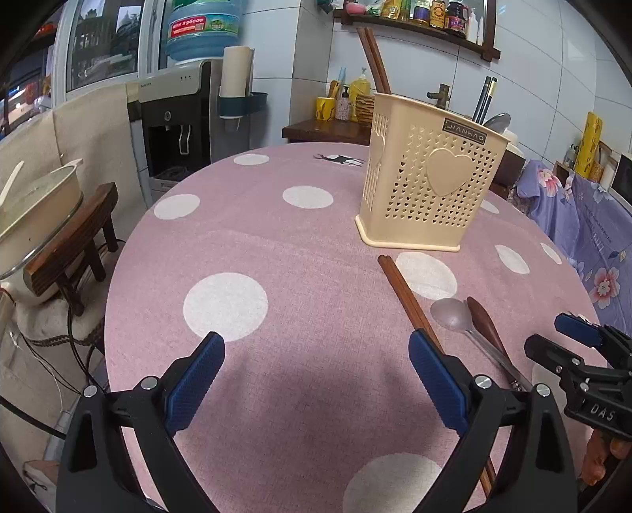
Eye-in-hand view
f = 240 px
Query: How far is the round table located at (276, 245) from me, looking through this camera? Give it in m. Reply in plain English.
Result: The round table located at (276, 245) lies at roughly 0.240 m from the camera.
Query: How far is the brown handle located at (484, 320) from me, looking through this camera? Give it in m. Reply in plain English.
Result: The brown handle located at (484, 320) lies at roughly 0.179 m from the camera.
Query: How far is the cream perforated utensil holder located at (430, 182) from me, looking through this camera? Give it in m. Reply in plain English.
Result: The cream perforated utensil holder located at (430, 182) lies at roughly 0.202 m from the camera.
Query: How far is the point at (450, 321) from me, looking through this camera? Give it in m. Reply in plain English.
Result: The point at (450, 321) lies at roughly 0.187 m from the camera.
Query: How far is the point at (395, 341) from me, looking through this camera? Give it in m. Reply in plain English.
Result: The point at (395, 341) lies at roughly 0.170 m from the camera.
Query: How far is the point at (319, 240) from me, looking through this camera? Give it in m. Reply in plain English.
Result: The point at (319, 240) lies at roughly 0.253 m from the camera.
